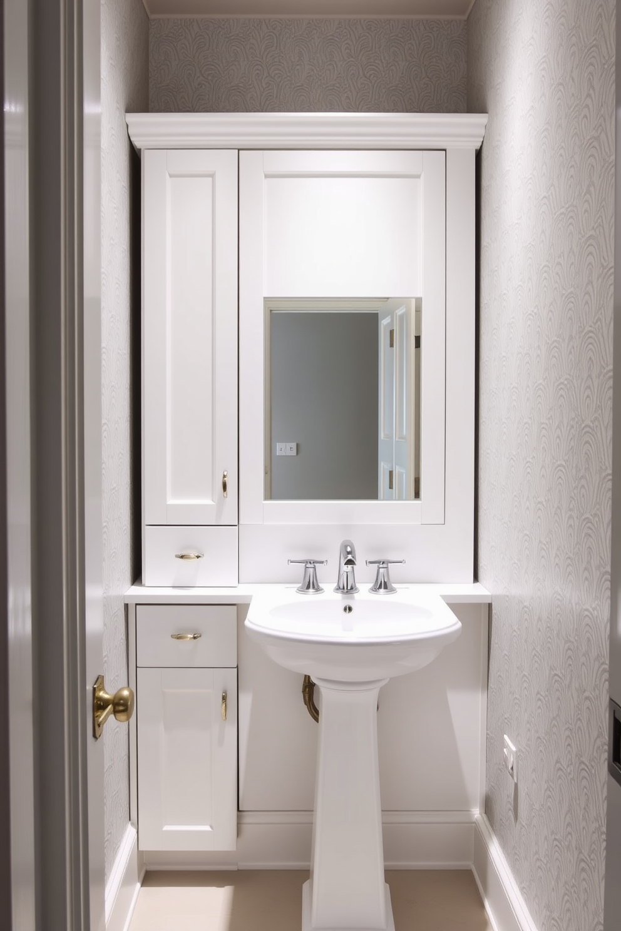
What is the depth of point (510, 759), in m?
1.729
